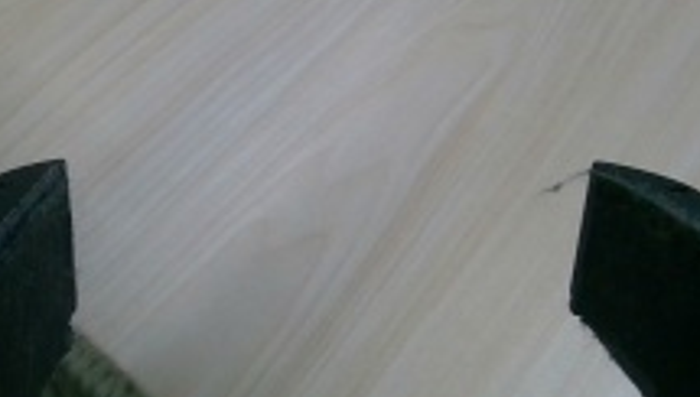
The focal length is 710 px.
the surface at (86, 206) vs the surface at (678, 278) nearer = the surface at (678, 278)
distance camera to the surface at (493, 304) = 274 millimetres
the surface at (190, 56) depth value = 301 millimetres
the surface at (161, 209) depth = 270 millimetres
